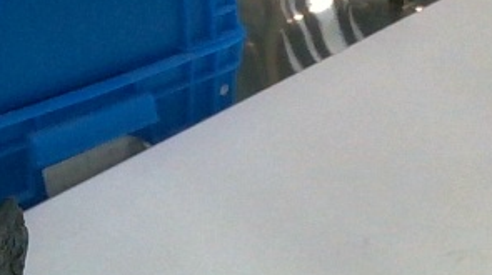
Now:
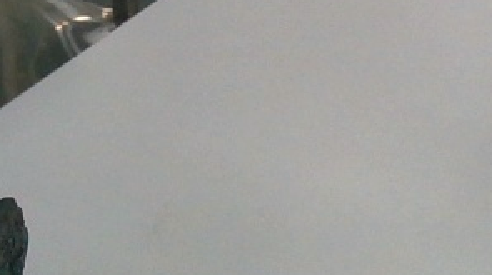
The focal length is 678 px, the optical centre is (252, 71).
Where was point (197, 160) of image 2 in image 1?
out of view
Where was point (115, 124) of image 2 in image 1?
[449, 76]
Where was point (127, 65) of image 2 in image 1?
[453, 31]
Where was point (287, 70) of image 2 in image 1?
out of view
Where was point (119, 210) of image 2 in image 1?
[463, 144]
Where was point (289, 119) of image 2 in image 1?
out of view
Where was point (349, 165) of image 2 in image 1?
out of view
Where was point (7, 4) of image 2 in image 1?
out of view
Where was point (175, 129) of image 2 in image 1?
out of view
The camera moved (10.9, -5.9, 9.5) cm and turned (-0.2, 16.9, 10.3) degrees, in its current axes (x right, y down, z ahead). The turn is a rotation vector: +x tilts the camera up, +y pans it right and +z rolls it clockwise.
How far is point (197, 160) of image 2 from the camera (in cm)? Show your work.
Match in image 1: out of view, so can't triangulate
Depth by eye ≈ 53.7 cm
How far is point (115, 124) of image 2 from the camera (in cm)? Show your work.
Match in image 1: (449, 76)
Lens distortion: small
Without the rotation = (449, 76) rotated by (0.2, -16.9, -10.3) degrees = (242, 57)
Disparity in x = 242 - 115 = 127 px
Pixels from centre = 242 - 252 = -10 px
Depth = (focal length × move right - pixels from centre × move ahead) / disparity = (678 × 10.9 - (-10) × 9.5) / 127 = (7390.2 - (-95)) / 127 = 7485.2 / 127 = 58.9 cm
